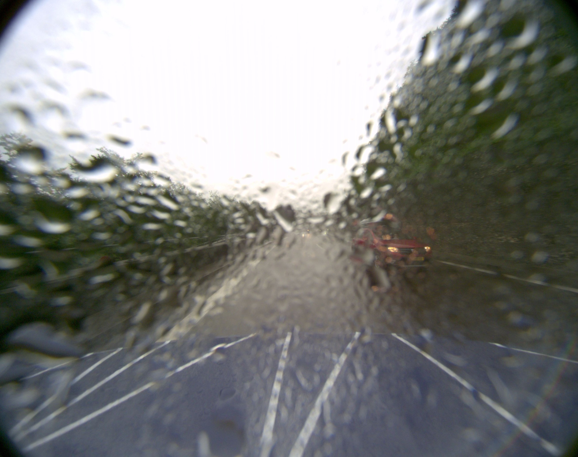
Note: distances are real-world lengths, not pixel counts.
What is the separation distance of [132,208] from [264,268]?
97.5 feet

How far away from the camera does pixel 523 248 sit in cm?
683

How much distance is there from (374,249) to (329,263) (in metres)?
2.03

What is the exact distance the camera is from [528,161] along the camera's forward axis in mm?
7378

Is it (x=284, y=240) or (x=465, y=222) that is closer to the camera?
(x=465, y=222)

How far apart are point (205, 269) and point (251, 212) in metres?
68.3

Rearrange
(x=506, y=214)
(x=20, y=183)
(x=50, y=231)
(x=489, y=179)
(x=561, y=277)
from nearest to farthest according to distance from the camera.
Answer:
1. (x=561, y=277)
2. (x=506, y=214)
3. (x=489, y=179)
4. (x=50, y=231)
5. (x=20, y=183)

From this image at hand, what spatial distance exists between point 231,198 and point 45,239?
56906 millimetres

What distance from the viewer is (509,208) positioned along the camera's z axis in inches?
301

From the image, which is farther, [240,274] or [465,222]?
[465,222]

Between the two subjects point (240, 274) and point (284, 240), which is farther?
point (284, 240)

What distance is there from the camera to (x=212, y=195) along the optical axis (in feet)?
209

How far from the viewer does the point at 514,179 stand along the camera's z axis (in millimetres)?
7752

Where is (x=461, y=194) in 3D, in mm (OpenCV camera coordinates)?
(8623, -1843, 10229)

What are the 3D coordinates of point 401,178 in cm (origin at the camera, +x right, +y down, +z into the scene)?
(962, -453, 1759)

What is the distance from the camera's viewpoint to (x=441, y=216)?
11.1 metres

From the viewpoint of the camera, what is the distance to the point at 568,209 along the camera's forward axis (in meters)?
5.93

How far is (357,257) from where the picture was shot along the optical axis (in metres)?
9.13

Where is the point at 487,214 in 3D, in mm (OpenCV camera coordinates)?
(8222, -661, 8452)

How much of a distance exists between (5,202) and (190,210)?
21.8 meters

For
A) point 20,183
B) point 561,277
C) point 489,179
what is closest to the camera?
point 561,277

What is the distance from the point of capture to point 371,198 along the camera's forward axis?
2416cm

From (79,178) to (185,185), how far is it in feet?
63.1
